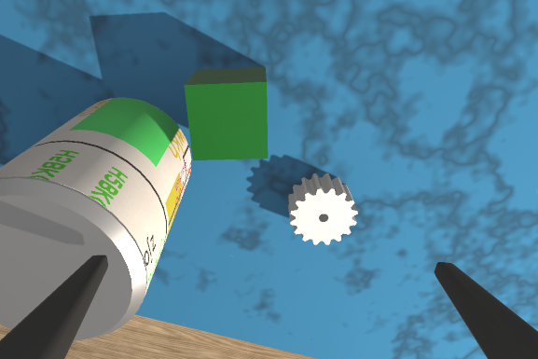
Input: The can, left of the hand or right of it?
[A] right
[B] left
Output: [B] left
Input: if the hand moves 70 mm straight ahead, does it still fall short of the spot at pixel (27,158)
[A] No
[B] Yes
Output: [A] No
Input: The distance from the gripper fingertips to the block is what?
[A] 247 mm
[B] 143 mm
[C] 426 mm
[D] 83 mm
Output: [D] 83 mm
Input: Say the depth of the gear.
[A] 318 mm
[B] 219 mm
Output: [B] 219 mm
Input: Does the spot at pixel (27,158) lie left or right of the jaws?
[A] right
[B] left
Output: [B] left
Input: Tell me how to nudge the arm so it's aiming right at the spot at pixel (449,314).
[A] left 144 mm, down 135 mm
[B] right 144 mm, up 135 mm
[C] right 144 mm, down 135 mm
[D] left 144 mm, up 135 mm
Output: [C] right 144 mm, down 135 mm
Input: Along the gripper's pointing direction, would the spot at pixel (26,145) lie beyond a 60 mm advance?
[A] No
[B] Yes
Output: [B] Yes
